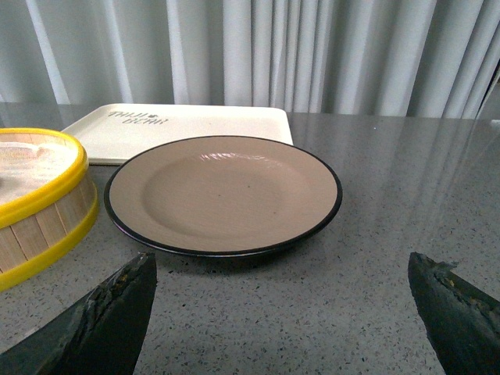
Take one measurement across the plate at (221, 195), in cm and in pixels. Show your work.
Physical span ≈ 20.9 cm
Edge pixels: (105, 196), (341, 196)
Apparent span = 341 - 105 = 236 px
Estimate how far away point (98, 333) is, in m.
0.069
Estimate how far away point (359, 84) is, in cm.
65.6
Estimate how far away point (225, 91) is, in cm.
68.7
